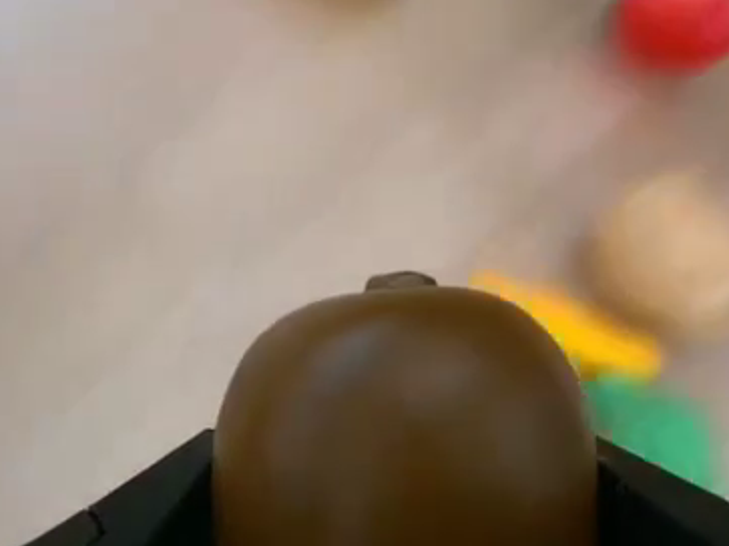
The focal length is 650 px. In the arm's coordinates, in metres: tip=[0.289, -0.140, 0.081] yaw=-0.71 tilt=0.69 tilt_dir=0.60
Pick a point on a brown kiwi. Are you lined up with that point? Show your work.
Brown kiwi: pixel (402, 484)
Spot straight below the gripper: (373, 461)
Offset right in the picture ≈ -0.008 m, ignoring height (the point only appears right of the landing spot because of the viewpoint)
Offset up in the picture ≈ -0.008 m
Picture right, in the arm's axes = (cos(yaw), sin(yaw)) = (cos(-0.71), sin(-0.71)) = (0.758, -0.652)
Picture up, in the arm's axes = (-sin(yaw), cos(yaw)) = (0.652, 0.758)
Move = offset right · picture right + offset up · picture up = -0.008 · (0.758, -0.652) + (-0.008) · (0.652, 0.758) = (-0.011, -0.001) m
New position = tip + move = (0.289, -0.140) + (-0.011, -0.001) = (0.278, -0.141) m
Length of the move = √((-0.011)² + (-0.001)²) = 0.011 m
Lined up (within 0.02 m)? 0.011 < 0.02, so yes
